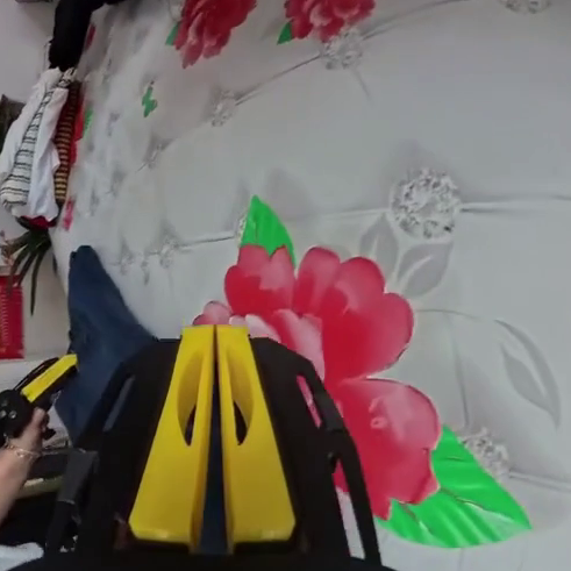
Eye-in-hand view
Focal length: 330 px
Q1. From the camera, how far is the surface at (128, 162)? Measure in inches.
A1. 13.9 inches

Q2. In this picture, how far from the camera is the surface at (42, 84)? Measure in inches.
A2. 19.4 inches

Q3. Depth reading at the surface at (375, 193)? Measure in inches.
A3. 6.3 inches

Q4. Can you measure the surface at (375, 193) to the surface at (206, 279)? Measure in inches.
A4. 5.5 inches

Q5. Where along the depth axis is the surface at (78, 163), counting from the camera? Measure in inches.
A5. 20.5 inches

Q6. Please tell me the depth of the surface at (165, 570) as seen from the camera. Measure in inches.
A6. 1.5 inches

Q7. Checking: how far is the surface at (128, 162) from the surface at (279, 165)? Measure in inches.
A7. 9.9 inches

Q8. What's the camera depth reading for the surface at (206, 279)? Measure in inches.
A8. 9.5 inches

